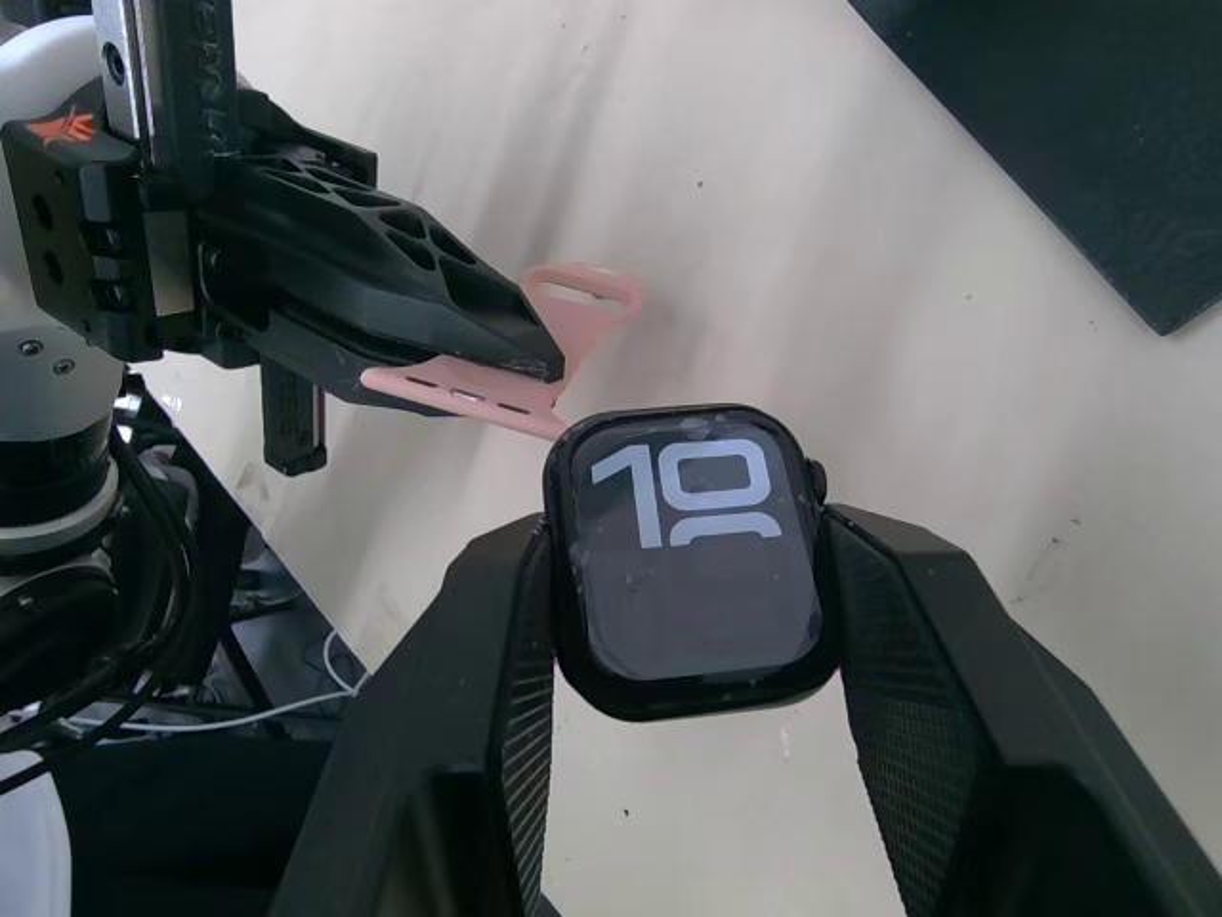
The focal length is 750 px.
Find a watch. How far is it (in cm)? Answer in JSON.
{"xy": [690, 560], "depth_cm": 9.3}
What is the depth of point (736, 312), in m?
0.195
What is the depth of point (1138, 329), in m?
0.133
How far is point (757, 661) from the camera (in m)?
0.087
